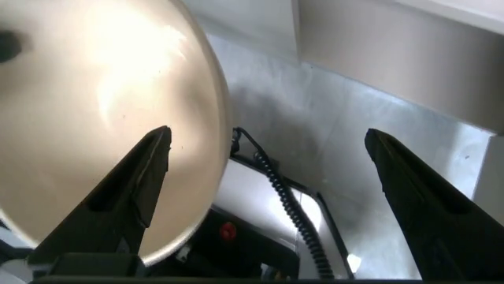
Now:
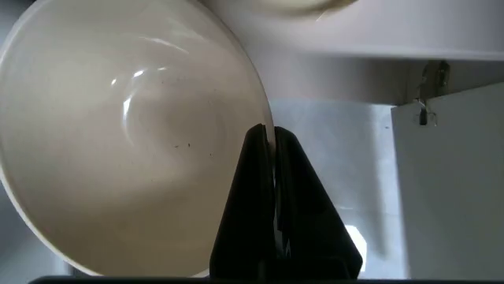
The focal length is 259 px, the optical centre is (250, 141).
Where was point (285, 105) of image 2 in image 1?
[370, 99]
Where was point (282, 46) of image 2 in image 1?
[401, 38]
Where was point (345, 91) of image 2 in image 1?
[450, 101]
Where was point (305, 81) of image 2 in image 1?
[412, 79]
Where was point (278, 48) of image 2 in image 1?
[396, 38]
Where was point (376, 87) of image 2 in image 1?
[486, 109]
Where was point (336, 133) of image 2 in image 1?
[412, 144]
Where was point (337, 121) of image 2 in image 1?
[418, 132]
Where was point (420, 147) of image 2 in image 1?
out of view
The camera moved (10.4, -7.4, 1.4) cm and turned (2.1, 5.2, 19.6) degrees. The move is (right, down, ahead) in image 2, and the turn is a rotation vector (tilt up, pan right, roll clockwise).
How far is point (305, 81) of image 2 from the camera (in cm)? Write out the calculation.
In image 1: (412, 79)
Lens distortion: small
Without the rotation = (412, 79) rotated by (-2.1, -5.2, -19.6) degrees = (354, 47)
Disparity in x = 354 - 305 = 49 px
Pixels from centre = 354 - 250 = 104 px
Depth = (focal length * move right - pixels from centre * move ahead) / disparity = (259 * 10.4 - 104 * 1.4) / 49 = (2693.6 - 145.6) / 49 = 2548 / 49 = 52.0 cm
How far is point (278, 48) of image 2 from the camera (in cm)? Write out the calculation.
In image 1: (396, 38)
Lens distortion: small
Without the rotation = (396, 38) rotated by (-2.1, -5.2, -19.6) degrees = (327, 16)
Disparity in x = 327 - 278 = 49 px
Pixels from centre = 327 - 250 = 77 px
Depth = (focal length * move right - pixels from centre * move ahead) / disparity = (259 * 10.4 - 77 * 1.4) / 49 = (2693.6 - 107.8) / 49 = 2585.8 / 49 = 52.8 cm
